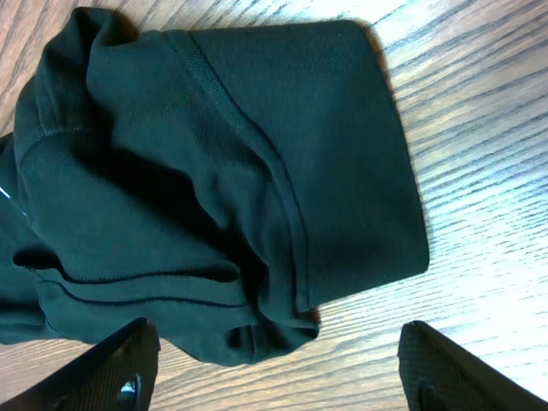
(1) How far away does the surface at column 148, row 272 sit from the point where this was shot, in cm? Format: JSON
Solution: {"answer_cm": 18.9}
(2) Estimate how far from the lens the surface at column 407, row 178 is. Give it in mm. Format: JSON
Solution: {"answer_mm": 159}
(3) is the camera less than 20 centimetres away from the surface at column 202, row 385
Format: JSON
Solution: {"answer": false}
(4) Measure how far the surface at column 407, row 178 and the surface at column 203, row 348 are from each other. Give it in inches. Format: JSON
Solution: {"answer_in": 6.0}
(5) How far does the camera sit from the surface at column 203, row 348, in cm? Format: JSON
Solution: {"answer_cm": 22.2}
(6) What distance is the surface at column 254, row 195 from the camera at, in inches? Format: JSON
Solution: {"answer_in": 6.6}
